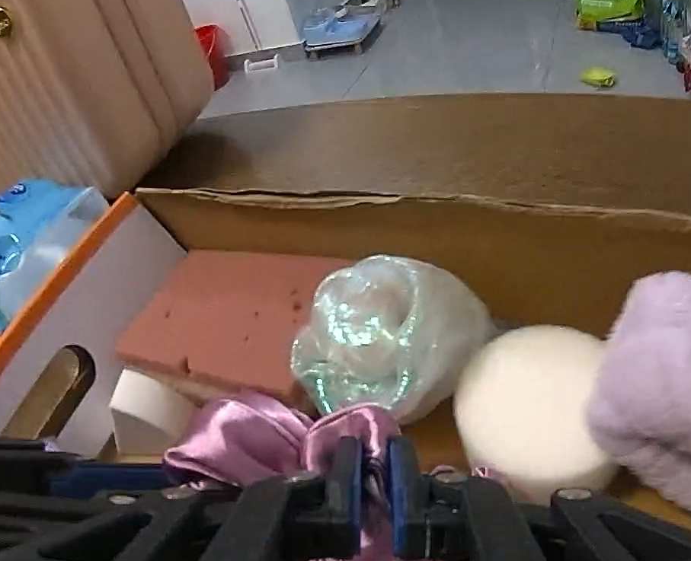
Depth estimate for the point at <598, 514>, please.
3.1 inches.
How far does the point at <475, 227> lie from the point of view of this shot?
7.8 inches.
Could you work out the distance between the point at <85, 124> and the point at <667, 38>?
86.1 inches.
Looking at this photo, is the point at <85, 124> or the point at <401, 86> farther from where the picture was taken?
The point at <401, 86>.
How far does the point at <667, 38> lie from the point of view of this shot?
70.6 inches.
